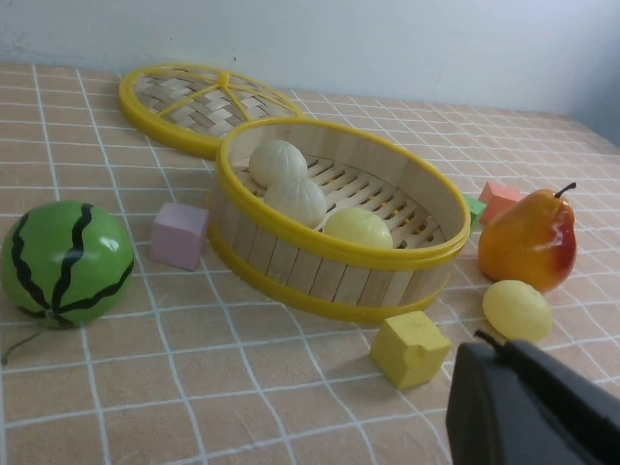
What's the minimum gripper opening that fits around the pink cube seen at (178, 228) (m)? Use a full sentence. From the image, the width of the pink cube seen at (178, 228) is estimated at 0.04 m.
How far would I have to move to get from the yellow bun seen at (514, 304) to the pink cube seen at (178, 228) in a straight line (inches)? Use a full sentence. A string stretched from the yellow bun seen at (514, 304) to the pink cube seen at (178, 228) would measure 10 in.
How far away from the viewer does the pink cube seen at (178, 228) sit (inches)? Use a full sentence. Seen from the camera, the pink cube seen at (178, 228) lies at a depth of 17 in.
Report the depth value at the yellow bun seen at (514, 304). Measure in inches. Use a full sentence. The yellow bun seen at (514, 304) is at a depth of 18 in.
